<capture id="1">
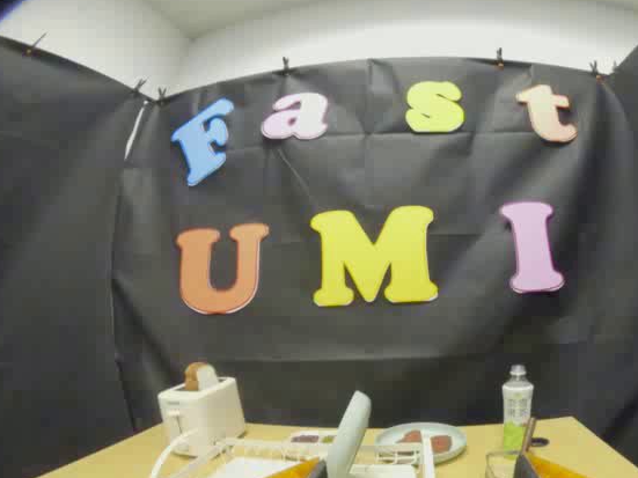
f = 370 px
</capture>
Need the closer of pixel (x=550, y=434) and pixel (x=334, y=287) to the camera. Pixel (x=550, y=434).
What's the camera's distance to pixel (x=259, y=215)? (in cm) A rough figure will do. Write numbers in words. One hundred thirteen centimetres.
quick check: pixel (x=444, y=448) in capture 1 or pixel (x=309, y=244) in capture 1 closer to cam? Pixel (x=444, y=448) in capture 1.
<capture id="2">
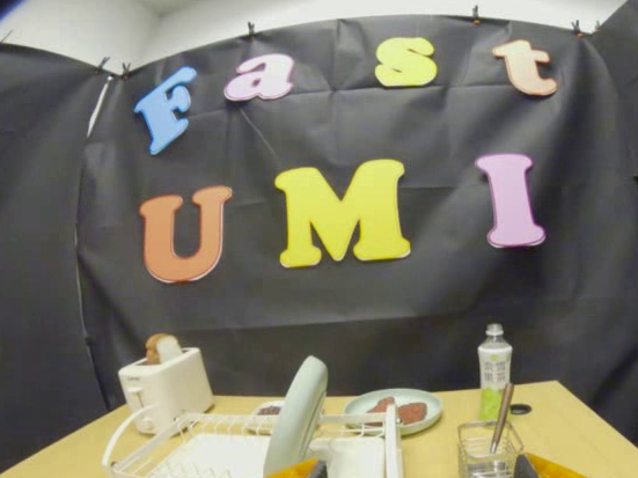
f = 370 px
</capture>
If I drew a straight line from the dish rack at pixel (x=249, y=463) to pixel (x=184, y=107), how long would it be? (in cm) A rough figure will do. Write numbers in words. One hundred sixteen centimetres.
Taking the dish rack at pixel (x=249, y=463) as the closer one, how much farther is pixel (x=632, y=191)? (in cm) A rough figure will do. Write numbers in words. Thirty-two centimetres.
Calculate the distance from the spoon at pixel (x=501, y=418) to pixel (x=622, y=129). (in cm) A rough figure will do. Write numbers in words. One hundred seven centimetres.
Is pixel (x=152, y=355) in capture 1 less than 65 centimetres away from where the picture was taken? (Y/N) N.
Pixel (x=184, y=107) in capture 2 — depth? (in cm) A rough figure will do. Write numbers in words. One hundred twelve centimetres.
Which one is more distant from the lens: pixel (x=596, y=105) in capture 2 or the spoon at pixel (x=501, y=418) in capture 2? Pixel (x=596, y=105) in capture 2.
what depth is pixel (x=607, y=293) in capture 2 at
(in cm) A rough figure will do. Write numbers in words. Seventy-seven centimetres.
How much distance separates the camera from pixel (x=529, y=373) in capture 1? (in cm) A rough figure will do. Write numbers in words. Eighty-two centimetres.
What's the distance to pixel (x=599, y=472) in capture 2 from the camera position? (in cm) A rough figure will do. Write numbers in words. Twenty-eight centimetres.
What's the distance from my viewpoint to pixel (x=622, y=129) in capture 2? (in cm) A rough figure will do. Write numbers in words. Eighty-two centimetres.
